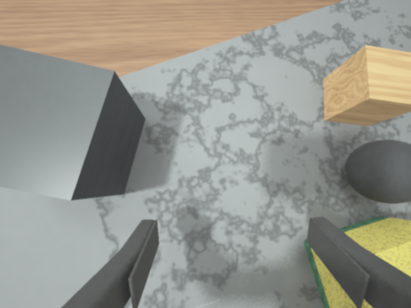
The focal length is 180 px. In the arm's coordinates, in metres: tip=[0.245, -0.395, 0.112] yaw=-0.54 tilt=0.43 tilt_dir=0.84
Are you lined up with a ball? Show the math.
Ball: at (381, 171)
Where the gripper would land: (221, 219)
Gap right in the picture ≈ 0.086 m
Gap up in the picture ≈ 0.028 m
Picture right, in the arm's axes = (cos(yaw), sin(yaw)) = (cos(-0.54), sin(-0.54)) = (0.858, -0.514)
Picture up, in the arm's axes = (-sin(yaw), cos(yaw)) = (0.514, 0.858)
Move = gap right × picture right + gap up × picture up = 0.086 × (0.858, -0.514) + 0.028 × (0.514, 0.858) = (0.088, -0.020) m
Goal = tip + move = (0.245, -0.395) + (0.088, -0.020) = (0.333, -0.415) m
Distance to move = √(0.088² + (-0.020)²) = 0.090 m
Lined up (within 0.02 m)? 0.090 ≥ 0.02, so no
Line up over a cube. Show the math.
Cube: at (369, 87)
Where the gripper would land: (221, 219)
Gap right in the picture ≈ 0.083 m
Gap up in the picture ≈ 0.077 m
Picture right, in the arm's axes = (cos(yaw), sin(yaw)) = (cos(-0.54), sin(-0.54)) = (0.858, -0.514)
Picture up, in the arm's axes = (-sin(yaw), cos(yaw)) = (0.514, 0.858)
Move = gap right × picture right + gap up × picture up = 0.083 × (0.858, -0.514) + 0.077 × (0.514, 0.858) = (0.111, 0.023) m
Goal = tip + move = (0.245, -0.395) + (0.111, 0.023) = (0.356, -0.372) m
Distance to move = √(0.111² + 0.023²) = 0.113 m
Lined up before the move (within 0.02 m)? 0.113 ≥ 0.02, so no
